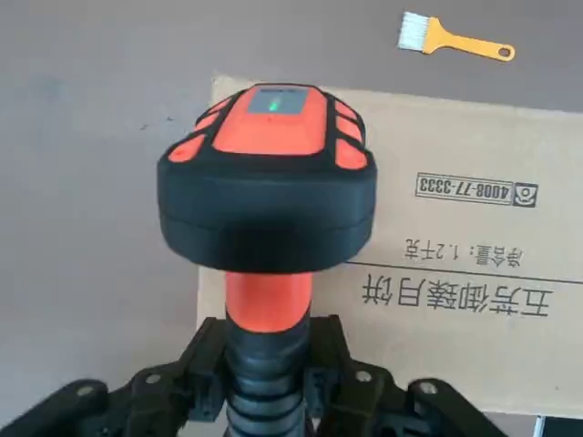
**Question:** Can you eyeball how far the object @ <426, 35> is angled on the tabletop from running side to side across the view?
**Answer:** 10 degrees

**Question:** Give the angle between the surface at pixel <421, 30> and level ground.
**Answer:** 1 degree

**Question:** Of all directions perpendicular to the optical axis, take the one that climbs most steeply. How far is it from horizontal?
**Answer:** 4 degrees

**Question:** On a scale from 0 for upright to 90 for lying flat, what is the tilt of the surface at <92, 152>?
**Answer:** 90 degrees

